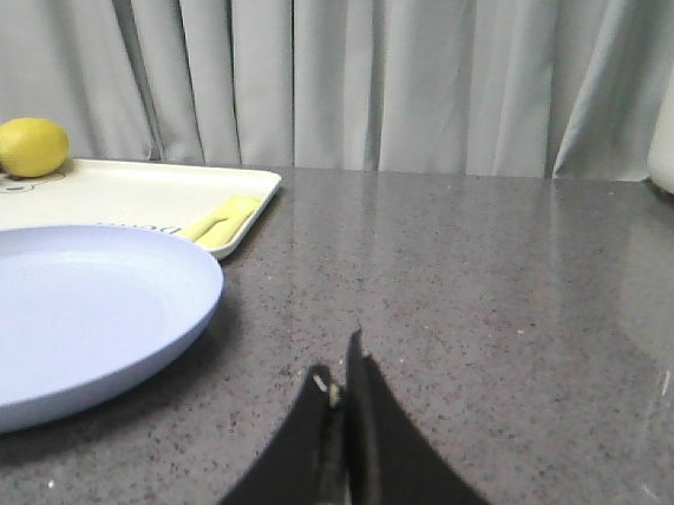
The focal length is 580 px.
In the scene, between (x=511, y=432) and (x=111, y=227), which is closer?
(x=511, y=432)

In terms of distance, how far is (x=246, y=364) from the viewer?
0.33 meters

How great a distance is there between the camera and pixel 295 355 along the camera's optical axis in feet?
1.10

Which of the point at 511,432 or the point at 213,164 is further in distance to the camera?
the point at 213,164

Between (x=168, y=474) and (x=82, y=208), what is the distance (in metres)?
0.39

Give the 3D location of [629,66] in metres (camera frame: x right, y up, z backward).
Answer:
(0.351, 0.223, -0.704)

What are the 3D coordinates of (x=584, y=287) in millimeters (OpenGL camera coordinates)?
(186, -26, -440)

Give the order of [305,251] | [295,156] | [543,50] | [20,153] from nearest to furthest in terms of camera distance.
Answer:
[305,251]
[20,153]
[543,50]
[295,156]

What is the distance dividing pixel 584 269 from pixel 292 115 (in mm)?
429

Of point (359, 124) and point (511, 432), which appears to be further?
point (359, 124)

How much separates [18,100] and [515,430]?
74.8cm

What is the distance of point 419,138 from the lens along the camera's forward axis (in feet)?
2.45

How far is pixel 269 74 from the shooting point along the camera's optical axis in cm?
73.2

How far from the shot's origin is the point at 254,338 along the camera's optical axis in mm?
352

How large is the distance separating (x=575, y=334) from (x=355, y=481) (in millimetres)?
318

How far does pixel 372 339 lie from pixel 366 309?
0.130 ft

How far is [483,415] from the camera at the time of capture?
0.29 meters

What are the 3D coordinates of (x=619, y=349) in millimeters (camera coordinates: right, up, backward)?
(170, -59, -355)

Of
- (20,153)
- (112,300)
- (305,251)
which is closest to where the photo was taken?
(112,300)

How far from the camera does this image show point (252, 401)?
293 mm

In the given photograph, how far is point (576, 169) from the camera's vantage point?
761 mm

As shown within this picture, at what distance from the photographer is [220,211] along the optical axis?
1.822ft

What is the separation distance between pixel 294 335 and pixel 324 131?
45.3 cm
